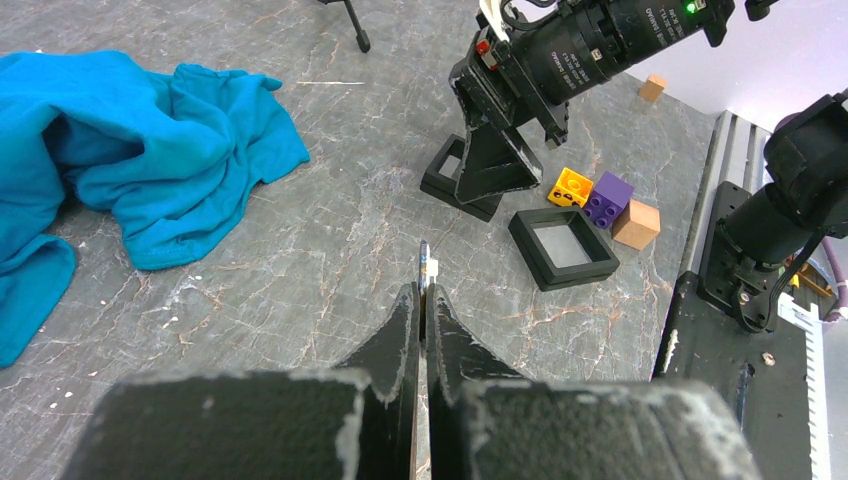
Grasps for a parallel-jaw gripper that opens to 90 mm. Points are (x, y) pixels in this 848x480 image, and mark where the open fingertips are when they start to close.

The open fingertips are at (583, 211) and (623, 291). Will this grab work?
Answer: No

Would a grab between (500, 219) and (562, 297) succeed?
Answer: Yes

